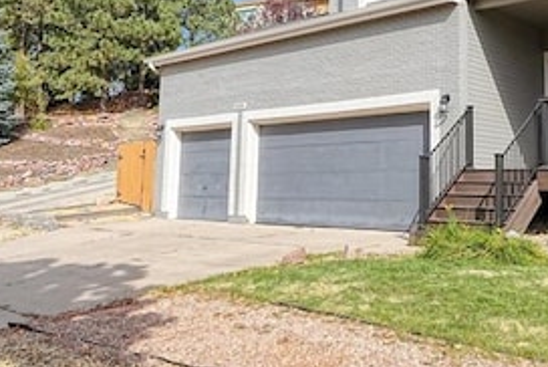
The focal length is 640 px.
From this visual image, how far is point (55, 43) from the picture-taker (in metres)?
30.5

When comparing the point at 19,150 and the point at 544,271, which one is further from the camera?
the point at 19,150

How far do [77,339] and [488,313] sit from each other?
3.11 m

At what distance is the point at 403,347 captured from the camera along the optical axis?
173 inches

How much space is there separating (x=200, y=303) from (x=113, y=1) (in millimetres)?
24945

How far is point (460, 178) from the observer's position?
1012 centimetres

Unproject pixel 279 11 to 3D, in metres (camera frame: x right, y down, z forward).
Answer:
(0.27, -8.34, 30.67)

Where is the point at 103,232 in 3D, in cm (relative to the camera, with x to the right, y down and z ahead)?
(-307, 85, 1308)

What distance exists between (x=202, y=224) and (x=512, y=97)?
22.8 ft

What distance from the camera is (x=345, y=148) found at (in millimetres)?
12223

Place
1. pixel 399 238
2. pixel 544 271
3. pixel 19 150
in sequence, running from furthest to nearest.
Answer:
1. pixel 19 150
2. pixel 399 238
3. pixel 544 271

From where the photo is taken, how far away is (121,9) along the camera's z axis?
28713mm

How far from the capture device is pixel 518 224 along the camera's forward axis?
873 cm

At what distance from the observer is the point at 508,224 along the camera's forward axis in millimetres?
8681

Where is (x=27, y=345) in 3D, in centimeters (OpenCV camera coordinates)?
(-175, 115, 535)

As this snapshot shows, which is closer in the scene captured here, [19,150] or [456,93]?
[456,93]

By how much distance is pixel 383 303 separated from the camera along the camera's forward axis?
5.46 meters

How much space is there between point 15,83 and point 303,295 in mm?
22397

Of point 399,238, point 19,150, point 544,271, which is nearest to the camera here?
point 544,271

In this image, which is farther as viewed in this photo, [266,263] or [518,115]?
[518,115]

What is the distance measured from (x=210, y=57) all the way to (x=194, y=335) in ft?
35.9

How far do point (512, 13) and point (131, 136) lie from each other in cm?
1857

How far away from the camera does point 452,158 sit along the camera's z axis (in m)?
10.2
